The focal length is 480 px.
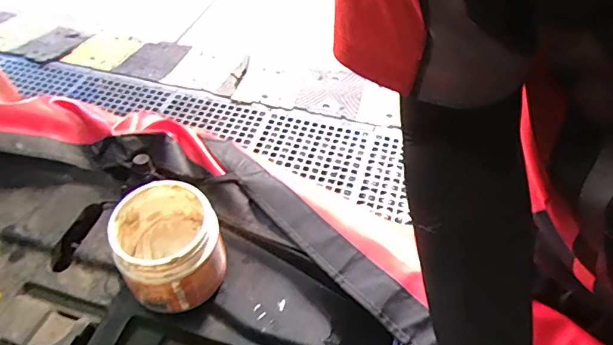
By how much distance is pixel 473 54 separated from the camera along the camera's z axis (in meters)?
0.267

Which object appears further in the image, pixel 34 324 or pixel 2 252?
pixel 2 252

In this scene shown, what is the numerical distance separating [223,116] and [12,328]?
140.8cm

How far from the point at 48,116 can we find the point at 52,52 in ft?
5.769

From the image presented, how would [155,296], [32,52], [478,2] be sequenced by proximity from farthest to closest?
[32,52] → [155,296] → [478,2]

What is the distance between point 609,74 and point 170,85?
6.138 feet

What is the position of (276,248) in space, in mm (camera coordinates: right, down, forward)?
(-32, 80, 510)

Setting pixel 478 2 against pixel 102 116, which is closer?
pixel 478 2

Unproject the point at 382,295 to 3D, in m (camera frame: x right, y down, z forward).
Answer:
(0.071, 0.114, 0.444)

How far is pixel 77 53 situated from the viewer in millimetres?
2184

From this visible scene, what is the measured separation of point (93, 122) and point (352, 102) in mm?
1328

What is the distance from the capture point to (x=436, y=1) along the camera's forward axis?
0.817 ft

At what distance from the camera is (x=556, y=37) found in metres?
0.234

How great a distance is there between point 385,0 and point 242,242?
0.322 m

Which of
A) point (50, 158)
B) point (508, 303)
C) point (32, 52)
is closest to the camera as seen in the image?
point (508, 303)

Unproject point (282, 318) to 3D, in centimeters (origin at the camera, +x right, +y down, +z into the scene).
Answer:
(-2.3, 14.3, 47.1)

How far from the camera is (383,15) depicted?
282 mm

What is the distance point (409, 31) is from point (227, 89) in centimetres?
170.4

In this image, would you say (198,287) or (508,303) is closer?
(508,303)

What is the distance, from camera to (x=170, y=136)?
0.569 m

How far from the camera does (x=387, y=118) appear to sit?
176.4cm

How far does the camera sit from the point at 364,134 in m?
1.702

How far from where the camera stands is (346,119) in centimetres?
176.6
